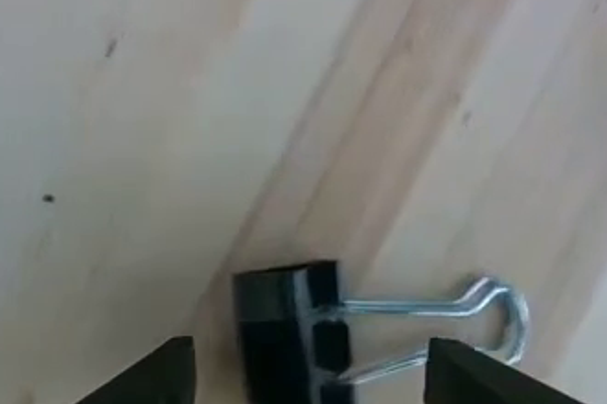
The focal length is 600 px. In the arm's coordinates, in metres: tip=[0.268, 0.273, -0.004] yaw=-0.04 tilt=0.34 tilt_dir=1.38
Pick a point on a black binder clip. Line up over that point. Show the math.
Black binder clip: pixel (302, 382)
Where the gripper would land: (323, 366)
Error right in the image ~ -0.005 m
Error up in the image ~ -0.001 m
Image right, in the arm's axes = (cos(yaw), sin(yaw)) = (cos(-0.04), sin(-0.04)) = (0.999, -0.040)
Image up, in the arm's axes = (-sin(yaw), cos(yaw)) = (0.040, 0.999)
Move = error right * image right + error up * image up = -0.005 * (0.999, -0.040) + (-0.001) * (0.040, 0.999) = (-0.005, -0.001) m
Goal = tip + move = (0.268, 0.273) + (-0.005, -0.001) = (0.263, 0.272) m
Length of the move = sqrt((-0.005)**2 + (-0.001)**2) = 0.005 m
Lined up already (within 0.02 m)? 0.005 < 0.02, so yes
